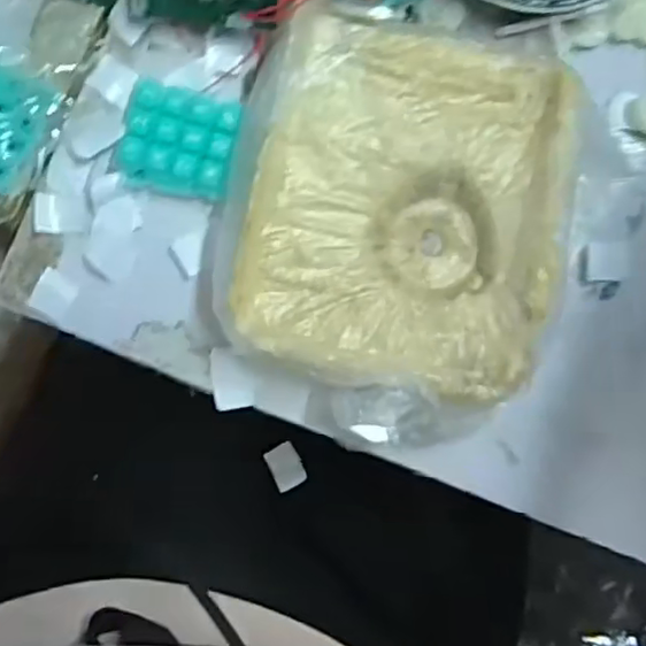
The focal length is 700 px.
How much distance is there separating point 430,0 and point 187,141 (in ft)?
0.510

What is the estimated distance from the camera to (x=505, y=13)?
0.373 metres

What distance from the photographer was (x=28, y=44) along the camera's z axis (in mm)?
325

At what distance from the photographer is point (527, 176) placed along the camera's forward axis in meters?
0.357

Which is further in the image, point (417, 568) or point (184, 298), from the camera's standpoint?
point (417, 568)

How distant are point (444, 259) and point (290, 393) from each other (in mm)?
106

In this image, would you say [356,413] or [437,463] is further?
[437,463]

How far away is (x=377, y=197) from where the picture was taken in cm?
34.8

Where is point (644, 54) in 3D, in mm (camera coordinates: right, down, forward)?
(175, -149, 398)

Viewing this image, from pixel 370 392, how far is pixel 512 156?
0.452 feet

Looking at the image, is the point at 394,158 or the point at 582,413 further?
the point at 582,413

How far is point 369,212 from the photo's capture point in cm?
34.6

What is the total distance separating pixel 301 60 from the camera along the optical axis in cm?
33.3

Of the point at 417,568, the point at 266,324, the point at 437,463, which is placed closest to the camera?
the point at 266,324

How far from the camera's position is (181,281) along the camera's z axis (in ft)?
1.161

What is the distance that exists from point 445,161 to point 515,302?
0.077 metres

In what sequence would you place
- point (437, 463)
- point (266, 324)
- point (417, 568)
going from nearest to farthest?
point (266, 324) < point (437, 463) < point (417, 568)

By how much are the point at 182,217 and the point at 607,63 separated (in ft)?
0.815

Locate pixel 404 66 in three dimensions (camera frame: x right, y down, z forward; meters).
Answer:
(0.040, -0.129, 0.344)

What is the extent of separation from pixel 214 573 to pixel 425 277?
226mm

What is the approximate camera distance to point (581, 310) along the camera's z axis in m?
0.396

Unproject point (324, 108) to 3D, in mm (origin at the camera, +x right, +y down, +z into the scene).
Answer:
(0, -107, 341)

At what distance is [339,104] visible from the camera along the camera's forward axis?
34.4 centimetres
